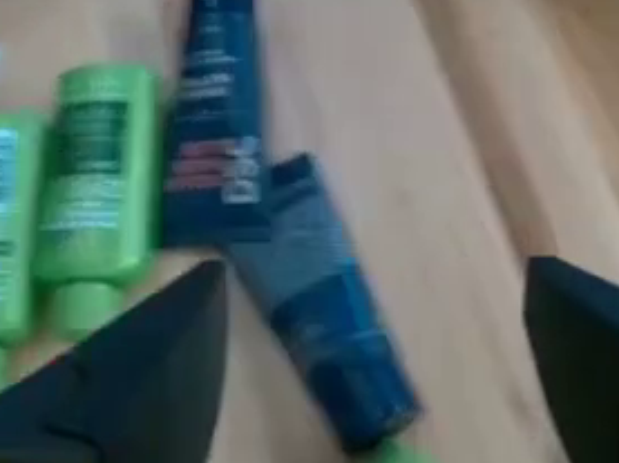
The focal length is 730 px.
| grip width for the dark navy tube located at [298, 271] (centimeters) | 3.3 |
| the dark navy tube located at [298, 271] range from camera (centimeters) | 23.5 |
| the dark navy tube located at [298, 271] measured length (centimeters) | 8.5 |
